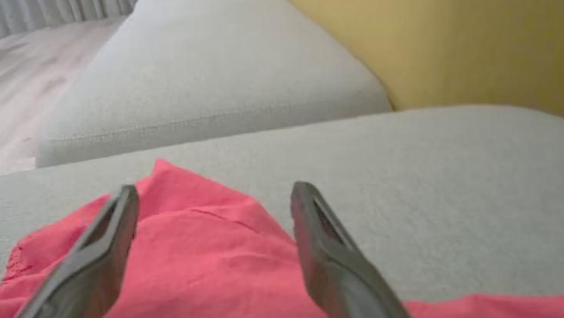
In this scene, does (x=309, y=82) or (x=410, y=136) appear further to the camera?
(x=309, y=82)

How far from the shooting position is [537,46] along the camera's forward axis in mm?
522

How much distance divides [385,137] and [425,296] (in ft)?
0.63

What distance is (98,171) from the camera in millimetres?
352

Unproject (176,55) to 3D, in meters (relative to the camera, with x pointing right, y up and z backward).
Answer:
(-0.191, 0.189, -0.677)

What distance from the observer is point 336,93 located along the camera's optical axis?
1.902 ft

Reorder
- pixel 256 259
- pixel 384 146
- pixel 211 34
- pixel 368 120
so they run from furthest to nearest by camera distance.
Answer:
1. pixel 211 34
2. pixel 368 120
3. pixel 384 146
4. pixel 256 259

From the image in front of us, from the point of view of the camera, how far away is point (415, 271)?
0.23 metres

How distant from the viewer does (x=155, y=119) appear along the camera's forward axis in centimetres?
53.7

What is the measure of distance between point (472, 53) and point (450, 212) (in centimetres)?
31.7

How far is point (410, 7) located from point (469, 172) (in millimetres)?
317

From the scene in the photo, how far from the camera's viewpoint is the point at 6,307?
135 millimetres

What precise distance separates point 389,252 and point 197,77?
0.44m

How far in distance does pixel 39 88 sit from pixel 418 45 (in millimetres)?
1823

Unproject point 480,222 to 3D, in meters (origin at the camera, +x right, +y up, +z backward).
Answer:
(0.127, -0.041, -0.273)

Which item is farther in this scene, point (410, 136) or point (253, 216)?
point (410, 136)

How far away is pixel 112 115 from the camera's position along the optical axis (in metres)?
0.54

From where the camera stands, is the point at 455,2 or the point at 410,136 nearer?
the point at 410,136

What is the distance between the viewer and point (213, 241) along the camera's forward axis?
17.6 cm

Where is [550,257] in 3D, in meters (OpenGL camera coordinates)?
(0.153, -0.057, -0.247)

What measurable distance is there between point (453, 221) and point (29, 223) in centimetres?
31.2

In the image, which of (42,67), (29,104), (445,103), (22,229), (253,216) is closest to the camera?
(253,216)

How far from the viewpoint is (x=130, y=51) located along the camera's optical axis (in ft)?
2.48
